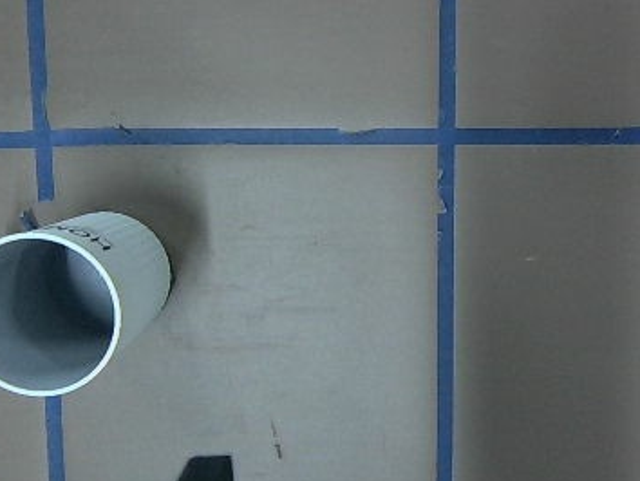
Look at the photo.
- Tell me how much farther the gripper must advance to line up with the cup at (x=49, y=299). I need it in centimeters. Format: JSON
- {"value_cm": 33.7}
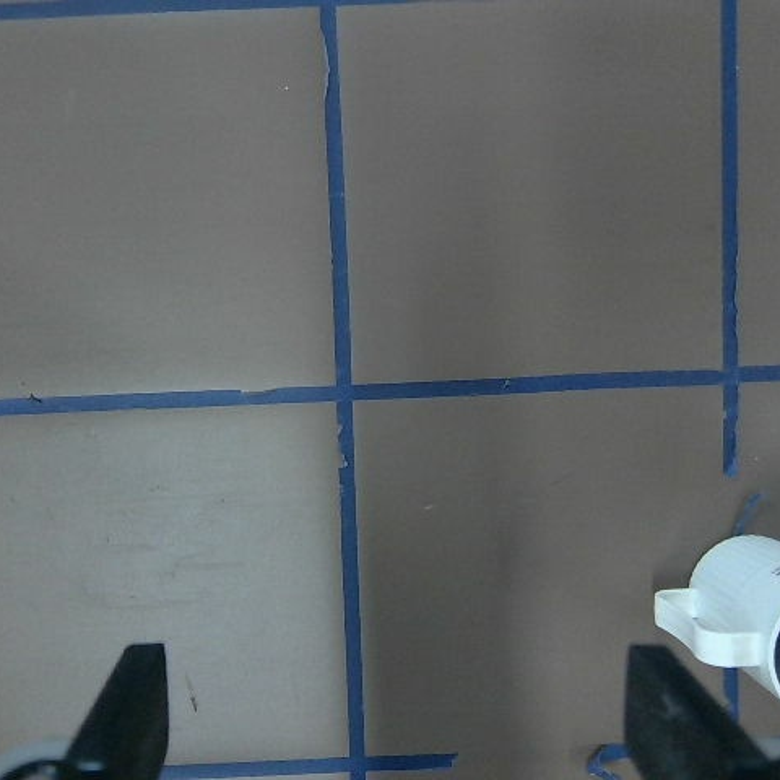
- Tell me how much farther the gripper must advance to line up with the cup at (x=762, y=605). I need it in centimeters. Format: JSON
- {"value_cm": 23.2}
